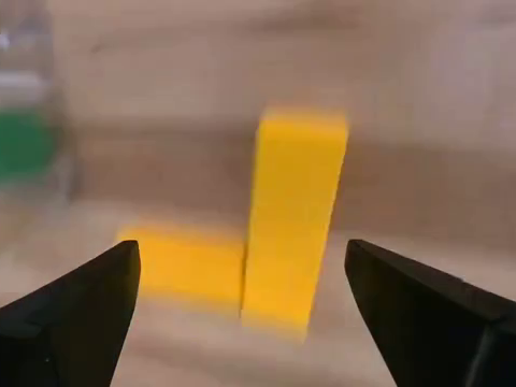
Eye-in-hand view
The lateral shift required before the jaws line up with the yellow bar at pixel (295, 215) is 0.019 meters to the right.
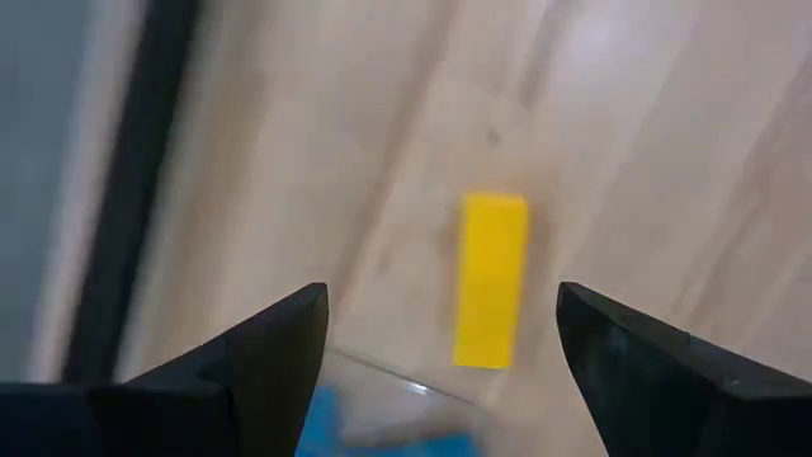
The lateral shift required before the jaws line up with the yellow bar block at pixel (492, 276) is 0.025 meters to the right.
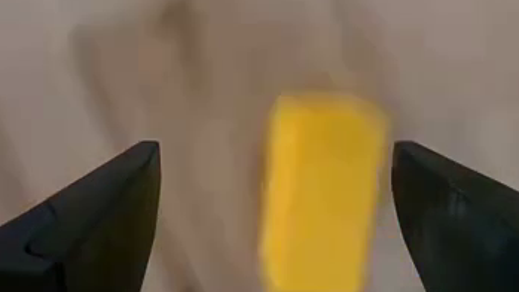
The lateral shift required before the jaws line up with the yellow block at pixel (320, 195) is 0.015 meters to the right.
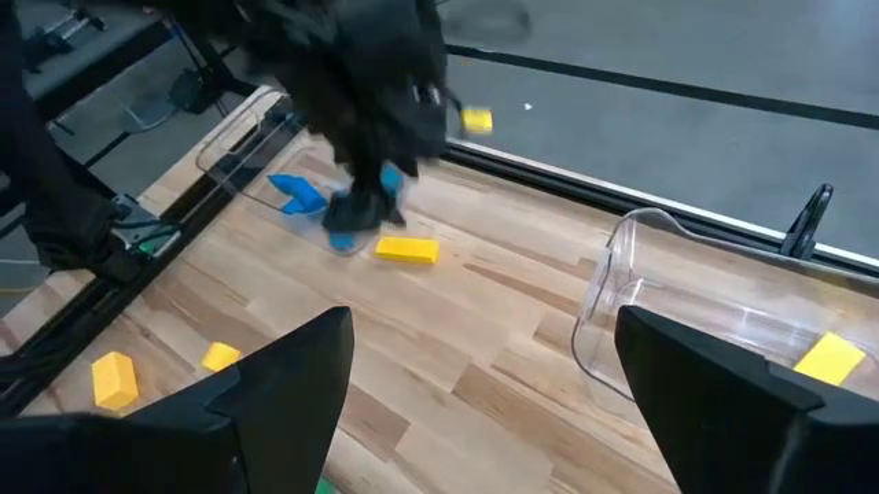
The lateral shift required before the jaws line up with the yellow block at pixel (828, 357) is 0.312 meters to the right.
